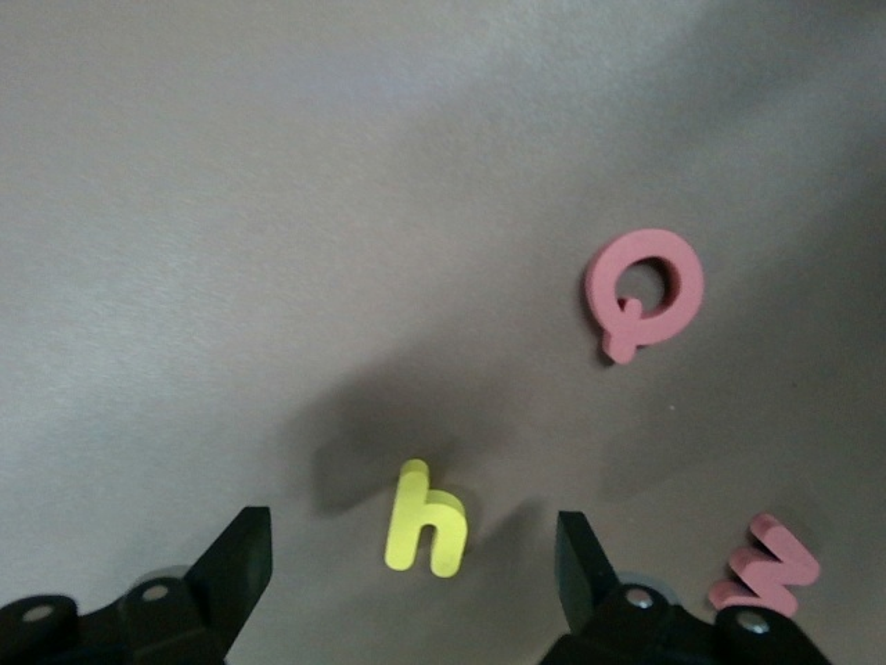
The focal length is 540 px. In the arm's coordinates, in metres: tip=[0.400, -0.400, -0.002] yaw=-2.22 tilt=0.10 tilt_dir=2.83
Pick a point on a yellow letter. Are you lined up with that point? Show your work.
Yellow letter: pixel (420, 506)
Going straight down, the gripper lands at: (413, 541)
Gap right in the picture ≈ 0.002 m
Gap up in the picture ≈ 0.012 m
Picture right, in the arm's axes = (cos(yaw), sin(yaw)) = (cos(-2.22), sin(-2.22)) = (-0.605, -0.797)
Picture up, in the arm's axes = (-sin(yaw), cos(yaw)) = (0.797, -0.605)
Move = gap right * picture right + gap up * picture up = 0.002 * (-0.605, -0.797) + 0.012 * (0.797, -0.605) = (0.008, -0.009) m
Goal = tip + move = (0.400, -0.400) + (0.008, -0.009) = (0.408, -0.409) m
Length of the move = sqrt(0.008^2 + (-0.009)^2) = 0.012 m
Lined up (within 0.02 m)? 0.012 < 0.02, so yes
